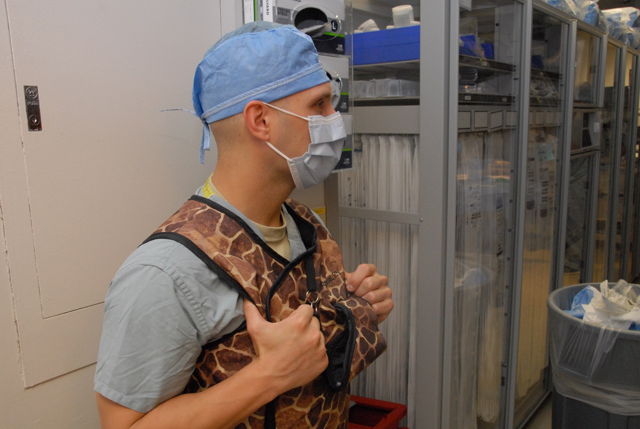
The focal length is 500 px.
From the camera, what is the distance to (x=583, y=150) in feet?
10.7

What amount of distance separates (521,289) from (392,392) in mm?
864

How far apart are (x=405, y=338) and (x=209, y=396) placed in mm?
1551

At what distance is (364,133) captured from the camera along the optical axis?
86.8 inches

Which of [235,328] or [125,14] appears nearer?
[235,328]

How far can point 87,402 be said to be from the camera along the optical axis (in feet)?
4.12

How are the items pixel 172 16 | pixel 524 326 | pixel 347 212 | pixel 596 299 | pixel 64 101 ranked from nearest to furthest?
pixel 64 101
pixel 172 16
pixel 596 299
pixel 347 212
pixel 524 326

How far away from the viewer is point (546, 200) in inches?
111

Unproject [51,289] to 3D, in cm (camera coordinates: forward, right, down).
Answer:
(115, -62, 17)

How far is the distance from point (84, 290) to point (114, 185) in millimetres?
269

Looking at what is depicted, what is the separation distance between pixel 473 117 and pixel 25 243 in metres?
1.64

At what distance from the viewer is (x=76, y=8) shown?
3.75ft

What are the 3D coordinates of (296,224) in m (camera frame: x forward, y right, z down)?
(1.30, -0.06, 0.03)

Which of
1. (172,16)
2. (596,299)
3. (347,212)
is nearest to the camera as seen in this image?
(172,16)

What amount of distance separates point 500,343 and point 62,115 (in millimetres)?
2261

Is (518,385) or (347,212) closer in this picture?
(347,212)

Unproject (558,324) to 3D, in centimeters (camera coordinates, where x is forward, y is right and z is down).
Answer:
(192, 92, 42)

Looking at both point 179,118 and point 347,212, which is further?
point 347,212

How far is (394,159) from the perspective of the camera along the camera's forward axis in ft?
7.22

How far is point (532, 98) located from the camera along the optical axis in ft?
8.35

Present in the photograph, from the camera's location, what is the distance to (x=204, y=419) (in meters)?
0.88

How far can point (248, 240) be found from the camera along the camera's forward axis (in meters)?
1.04

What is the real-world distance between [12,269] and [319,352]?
69 centimetres
